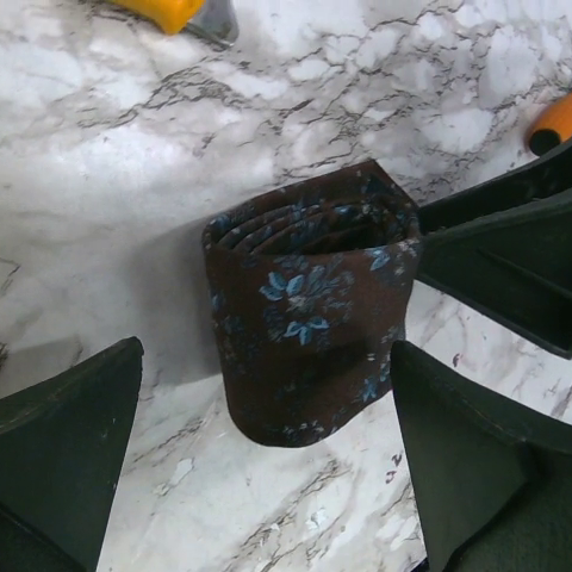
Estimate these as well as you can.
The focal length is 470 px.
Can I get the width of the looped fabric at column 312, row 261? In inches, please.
It's about 2.7 inches across.
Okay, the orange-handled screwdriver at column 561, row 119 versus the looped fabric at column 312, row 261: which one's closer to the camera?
The looped fabric sits closer.
